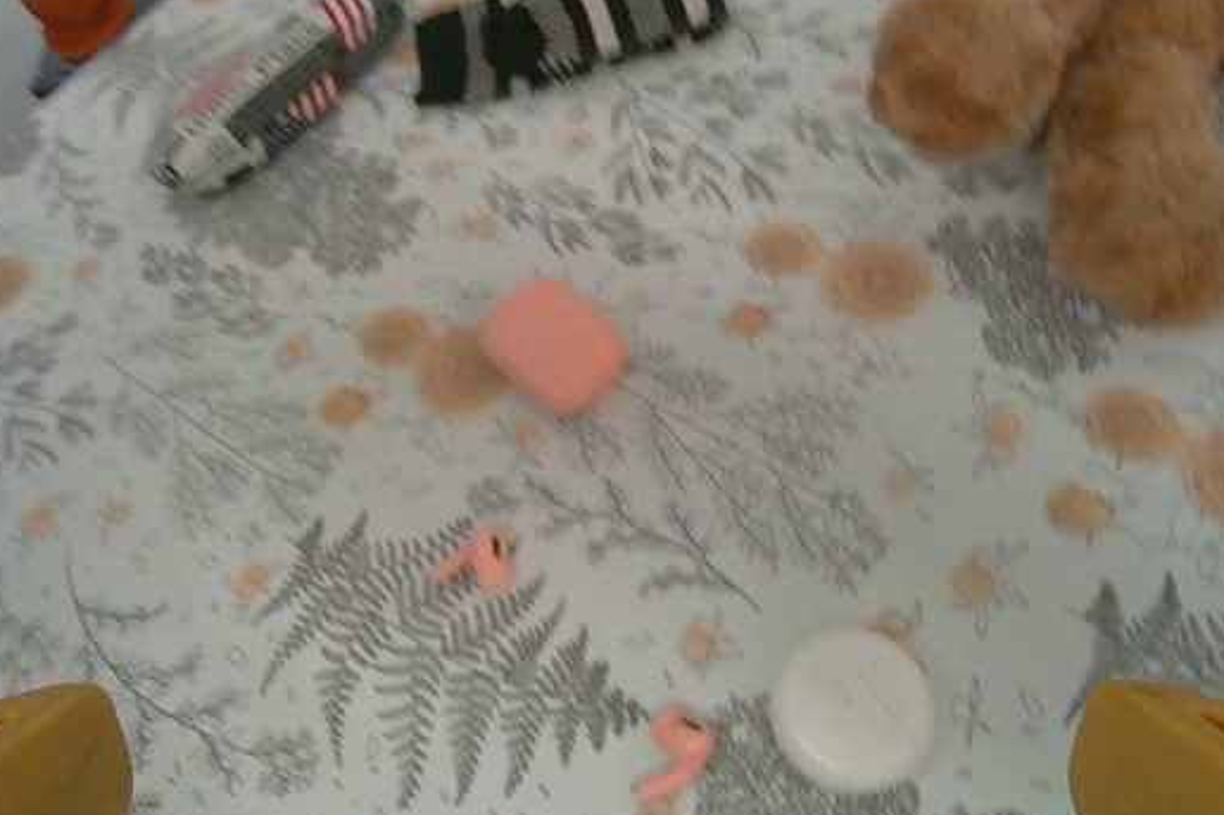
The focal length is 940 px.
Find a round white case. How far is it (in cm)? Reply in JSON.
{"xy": [854, 706], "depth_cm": 28.3}
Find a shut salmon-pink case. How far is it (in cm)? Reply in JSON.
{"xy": [554, 345], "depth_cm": 37.3}
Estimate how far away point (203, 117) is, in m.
0.472
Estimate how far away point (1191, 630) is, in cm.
29.2
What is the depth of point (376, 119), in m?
0.494
